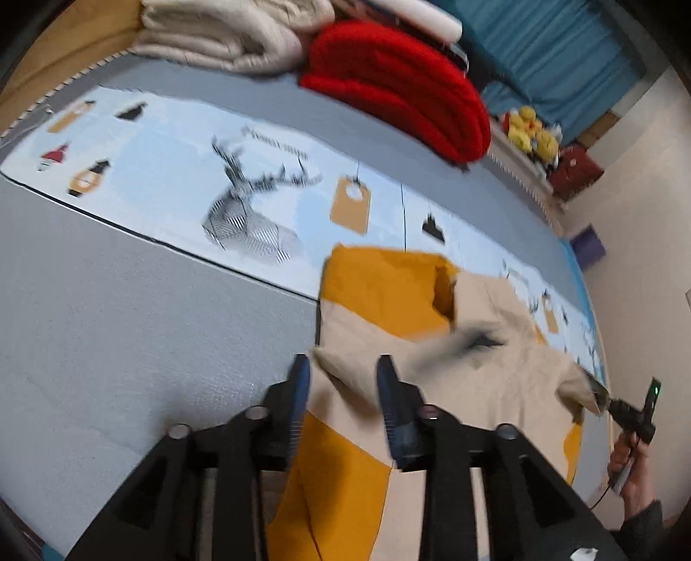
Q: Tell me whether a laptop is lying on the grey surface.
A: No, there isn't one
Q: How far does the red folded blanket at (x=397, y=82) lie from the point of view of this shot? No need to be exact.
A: about 49 cm
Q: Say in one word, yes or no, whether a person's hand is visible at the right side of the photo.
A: Yes
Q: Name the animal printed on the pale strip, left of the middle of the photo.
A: A deer with antlers
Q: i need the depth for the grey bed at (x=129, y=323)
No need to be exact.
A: about 18 cm
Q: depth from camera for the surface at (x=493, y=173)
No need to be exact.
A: about 92 cm
